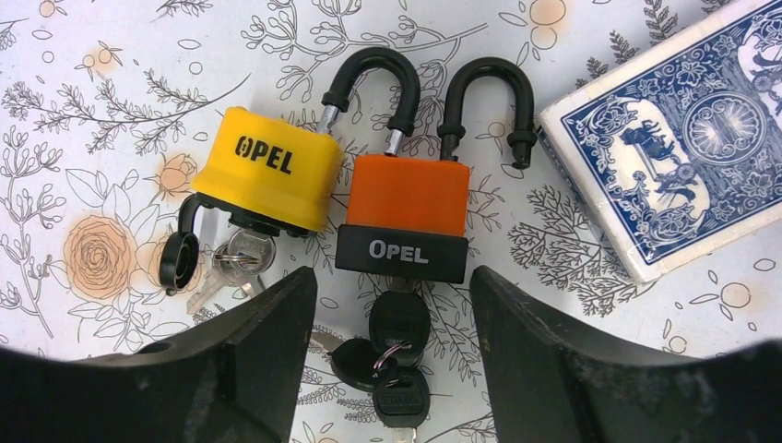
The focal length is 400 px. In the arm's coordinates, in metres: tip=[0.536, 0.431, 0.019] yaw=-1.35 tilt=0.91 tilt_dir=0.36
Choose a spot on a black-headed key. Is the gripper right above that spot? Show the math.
Black-headed key: at (400, 396)
Going straight down, the gripper lands at: (392, 275)
Offset right in the image ≈ 0.002 m
Offset up in the image ≈ -0.046 m
Image right, in the arm's axes = (cos(yaw), sin(yaw)) = (cos(-1.35), sin(-1.35)) = (0.219, -0.976)
Image up, in the arm's axes = (-sin(yaw), cos(yaw)) = (0.976, 0.219)
Move = offset right × image right + offset up × image up = 0.002 × (0.219, -0.976) + (-0.046) × (0.976, 0.219) = (-0.044, -0.012) m
Target = tip + move = (0.536, 0.431) + (-0.044, -0.012) = (0.492, 0.419) m
Length of the move = √((-0.044)² + (-0.012)²) = 0.046 m
Lined up (within 0.02 m)? 0.046 ≥ 0.02, so no
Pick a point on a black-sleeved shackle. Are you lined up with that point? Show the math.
Black-sleeved shackle: at (490, 66)
Going straight down, the gripper lands at: (392, 275)
Offset right in the image ≈ 0.037 m
Offset up in the image ≈ 0.077 m
Image right, in the arm's axes = (cos(yaw), sin(yaw)) = (cos(-1.35), sin(-1.35)) = (0.219, -0.976)
Image up, in the arm's axes = (-sin(yaw), cos(yaw)) = (0.976, 0.219)
Move = offset right × image right + offset up × image up = 0.037 × (0.219, -0.976) + 0.077 × (0.976, 0.219) = (0.083, -0.019) m
Target = tip + move = (0.536, 0.431) + (0.083, -0.019) = (0.619, 0.412) m
Length of the move = √(0.083² + (-0.019)²) = 0.085 m
Lined up (within 0.02 m)? 0.085 ≥ 0.02, so no
